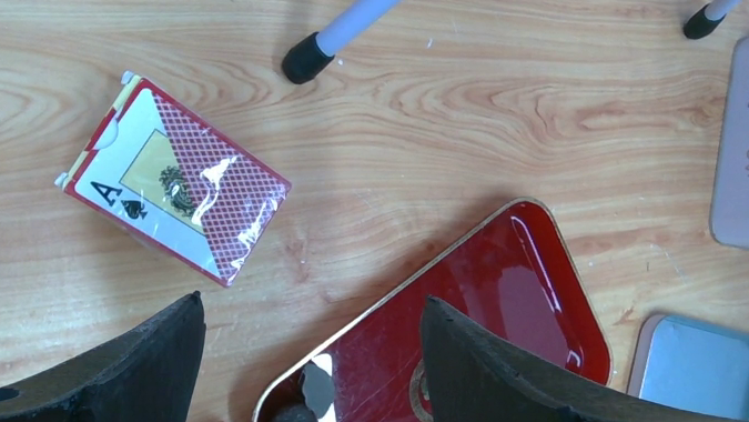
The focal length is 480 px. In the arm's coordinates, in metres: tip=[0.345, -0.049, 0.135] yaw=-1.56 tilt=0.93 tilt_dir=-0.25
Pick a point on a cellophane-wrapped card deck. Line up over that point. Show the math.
Cellophane-wrapped card deck: at (175, 194)
Going straight down, the gripper lands at: (236, 277)
Offset right in the picture ≈ -0.035 m
Offset up in the picture ≈ 0.042 m
Picture right, in the arm's axes = (cos(yaw), sin(yaw)) = (cos(-1.56), sin(-1.56)) = (0.011, -1.000)
Picture up, in the arm's axes = (-sin(yaw), cos(yaw)) = (1.000, 0.011)
Move = offset right × picture right + offset up × picture up = -0.035 × (0.011, -1.000) + 0.042 × (1.000, 0.011) = (0.042, 0.035) m
Target = tip + move = (0.345, -0.049) + (0.042, 0.035) = (0.387, -0.014) m
Length of the move = √(0.042² + 0.035²) = 0.055 m
Already lined up (within 0.02 m)? 0.055 ≥ 0.02, so no
